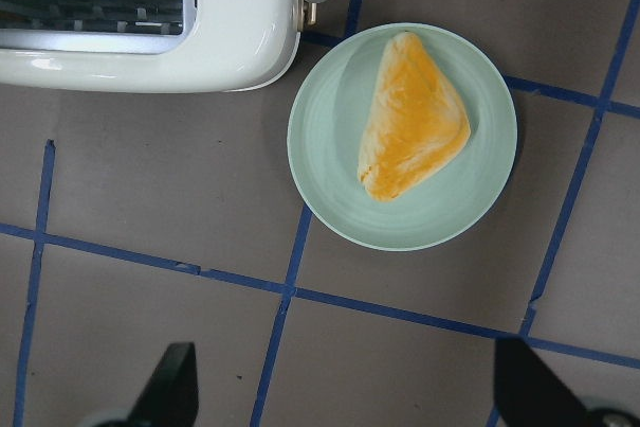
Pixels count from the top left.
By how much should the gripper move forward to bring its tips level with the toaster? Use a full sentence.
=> The fingertips would draw level with the toaster after a forward move of 13.2 cm.
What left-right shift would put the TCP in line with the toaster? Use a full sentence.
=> The lateral offset of the toaster from the gripper fingertips is 6.6 cm to the left.
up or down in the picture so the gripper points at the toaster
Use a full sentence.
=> To face the toaster head-on, the arm should shift in its camera frame up.
